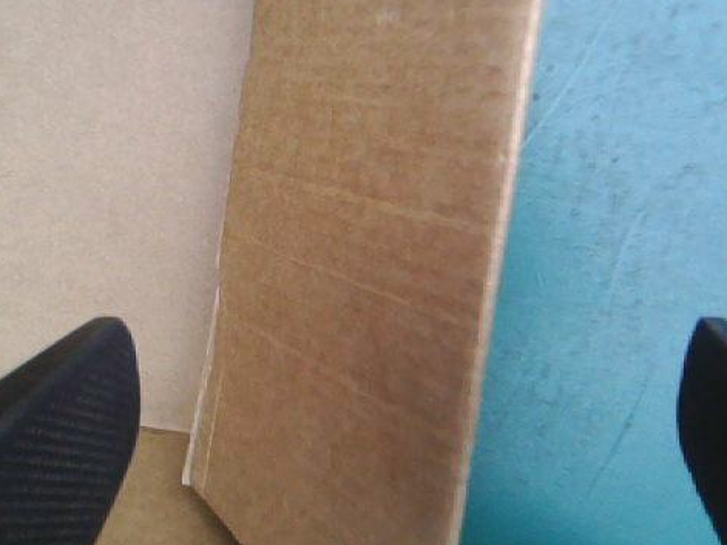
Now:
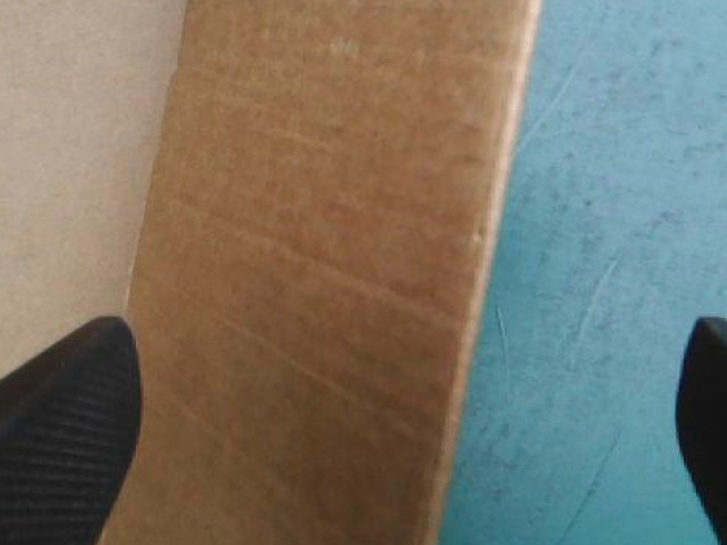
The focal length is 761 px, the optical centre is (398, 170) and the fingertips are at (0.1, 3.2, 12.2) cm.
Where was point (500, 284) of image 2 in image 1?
[536, 238]
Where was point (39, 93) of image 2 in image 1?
[117, 90]
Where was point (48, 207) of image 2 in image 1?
[131, 190]
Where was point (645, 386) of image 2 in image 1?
[675, 327]
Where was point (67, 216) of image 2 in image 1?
[147, 197]
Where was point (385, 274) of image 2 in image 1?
[429, 199]
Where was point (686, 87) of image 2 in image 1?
[703, 46]
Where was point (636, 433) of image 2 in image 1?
[668, 369]
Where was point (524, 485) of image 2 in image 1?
[565, 421]
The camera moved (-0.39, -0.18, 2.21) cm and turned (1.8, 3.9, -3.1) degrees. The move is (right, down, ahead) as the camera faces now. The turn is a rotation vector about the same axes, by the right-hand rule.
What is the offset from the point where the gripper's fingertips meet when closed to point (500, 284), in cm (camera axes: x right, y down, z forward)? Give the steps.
Same point in image 1: (536, 238)
Lens distortion: small
Corrected for the turn = (536, 238) rotated by (-1.8, -3.9, 3.1) degrees = (479, 267)
Shift in x = 479 - 500 = -21 px
Pixels from centre = 479 - 398 = 81 px
Depth = (focal length · move right - pixels from centre · move ahead) / shift = (761 · (-0.39) - 81 · 2.21) / (-21) = (-296.79 - 179.01) / (-21) = -475.8 / (-21) = 22.7 cm
Right of the camera = (x - centre x) · depth / focal length = (500 - 398) · 22.7 / 761 = 3.0 cm
Down from the camera = (y - centre y) · depth / focal length = (284 - 170) · 22.7 / 761 = 3.4 cm
From the fingertips = (right, down, depth) - fingertips = (3.0, 3.4, 22.7) - (0.1, 3.2, 12.2) = (2.9, 0.2, 10.5) cm
Is that point where the fingertips would close? no
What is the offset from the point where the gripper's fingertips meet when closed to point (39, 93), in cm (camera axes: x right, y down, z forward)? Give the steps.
Same point in image 1: (117, 90)
Lens distortion: small, but the parallax is too slight for a reliable depth
Estimated depth ≈ 21.6 cm
Right of the camera = (x - centre x) · depth / focal length = (39 - 398) · 21.6 / 761 = -10.2 cm
Down from the camera = (y - centre y) · depth / focal length = (93 - 170) · 21.6 / 761 = -2.2 cm
From the fingertips = (right, down, depth) - fingertips = (-10.2, -2.2, 21.6) - (0.1, 3.2, 12.2) = (-10.3, -5.4, 9.4) cm
Is that point where the fingertips would close? no
